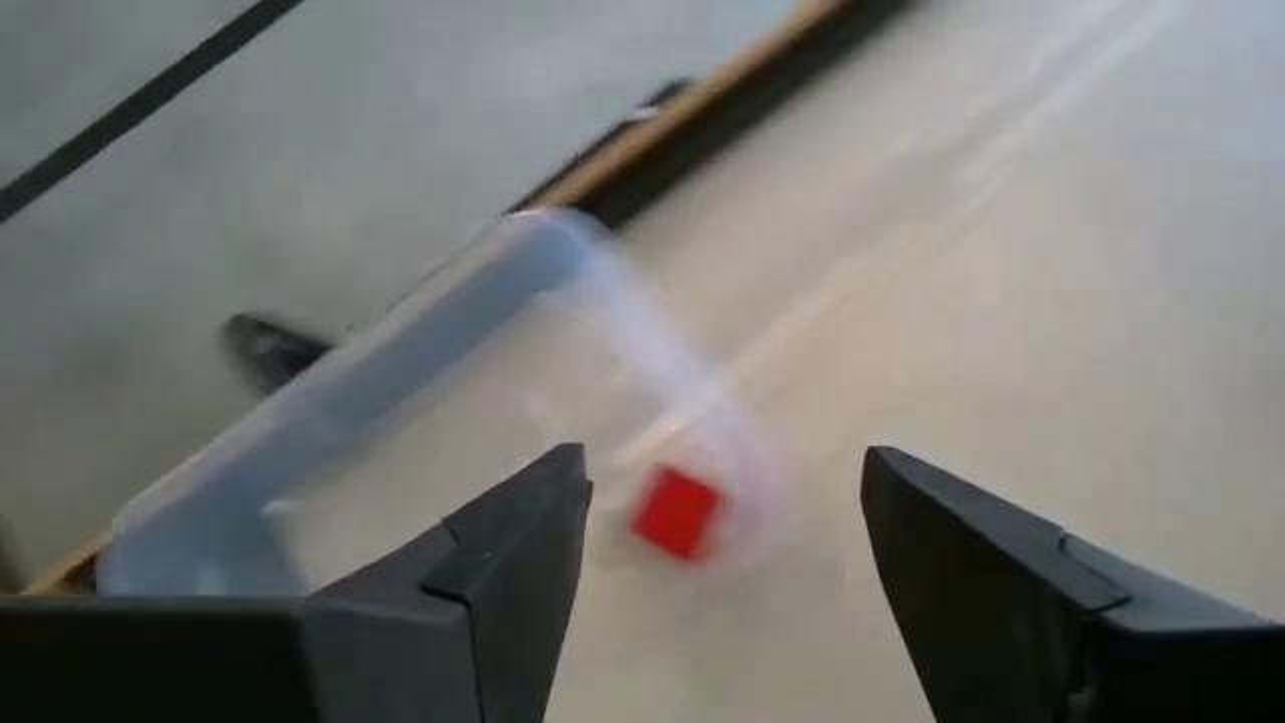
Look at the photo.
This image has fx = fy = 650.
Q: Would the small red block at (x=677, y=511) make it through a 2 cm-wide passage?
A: No.
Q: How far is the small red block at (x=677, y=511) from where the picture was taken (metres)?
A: 0.268 m.
